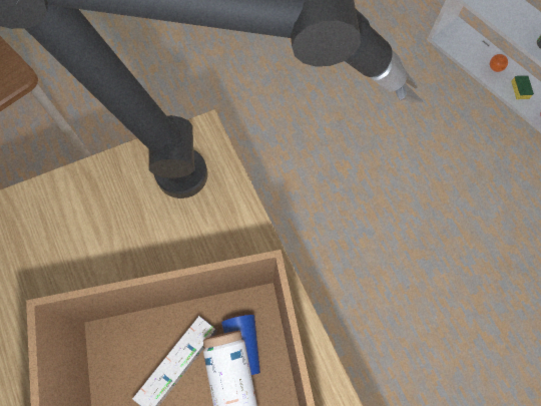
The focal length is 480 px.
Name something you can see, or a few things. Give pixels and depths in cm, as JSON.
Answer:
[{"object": "box", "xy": [174, 366], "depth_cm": 89.6}, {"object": "jar", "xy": [229, 379], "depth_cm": 81.0}]

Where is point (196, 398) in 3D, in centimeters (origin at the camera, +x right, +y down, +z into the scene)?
(-13.9, 37.3, 91.3)

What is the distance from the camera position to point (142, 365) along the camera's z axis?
0.934 meters

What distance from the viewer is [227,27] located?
58.0 cm

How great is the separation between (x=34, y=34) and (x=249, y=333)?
59.2 cm

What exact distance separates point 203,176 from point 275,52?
1080 millimetres

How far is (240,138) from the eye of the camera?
5.952ft

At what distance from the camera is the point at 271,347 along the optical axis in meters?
0.946

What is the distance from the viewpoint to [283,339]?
952 mm

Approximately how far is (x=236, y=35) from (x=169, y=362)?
1462 mm

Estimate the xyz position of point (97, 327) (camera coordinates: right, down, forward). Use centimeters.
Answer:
(-33.7, 24.5, 95.9)

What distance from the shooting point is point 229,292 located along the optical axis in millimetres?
985

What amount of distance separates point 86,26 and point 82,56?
0.038 meters

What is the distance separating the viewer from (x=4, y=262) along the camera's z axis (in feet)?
3.303

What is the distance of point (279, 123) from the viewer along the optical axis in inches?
72.42
